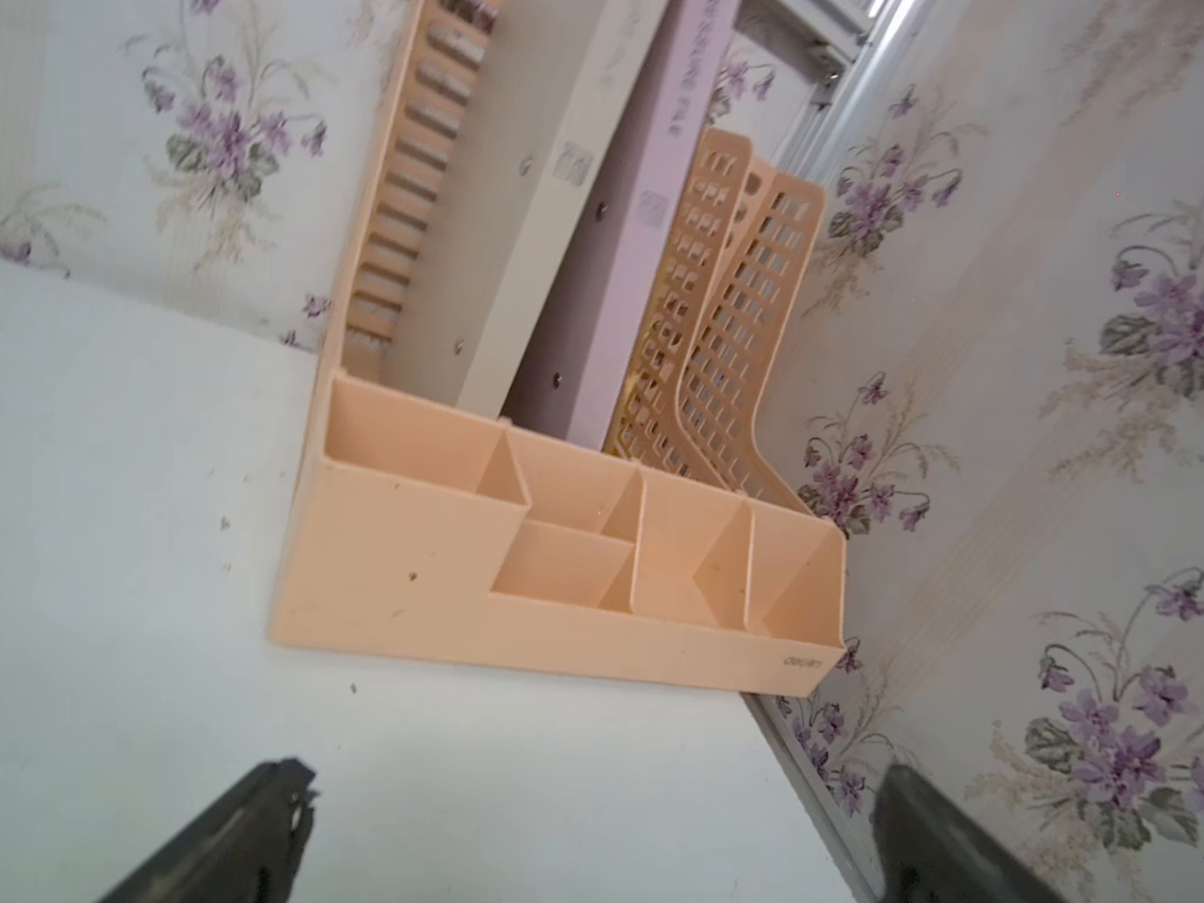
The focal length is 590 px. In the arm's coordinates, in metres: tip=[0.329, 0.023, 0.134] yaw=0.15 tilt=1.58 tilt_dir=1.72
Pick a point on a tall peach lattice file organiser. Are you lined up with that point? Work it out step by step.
Tall peach lattice file organiser: pixel (544, 575)
Where the gripper would land if lowered straight down: below the picture
Offset right in the picture ~ 0.027 m
Offset up in the picture ~ 0.184 m
Picture right, in the arm's axes = (cos(yaw), sin(yaw)) = (cos(0.15), sin(0.15)) = (0.989, 0.149)
Picture up, in the arm's axes = (-sin(yaw), cos(yaw)) = (-0.149, 0.989)
Move = offset right * picture right + offset up * picture up = 0.027 * (0.989, 0.149) + 0.184 * (-0.149, 0.989) = (-0.001, 0.186) m
Target = tip + move = (0.329, 0.023) + (-0.001, 0.186) = (0.328, 0.209) m
Length of the move = sqrt((-0.001)**2 + 0.186**2) = 0.186 m
Lined up (within 0.02 m)? 0.186 >= 0.02, so no
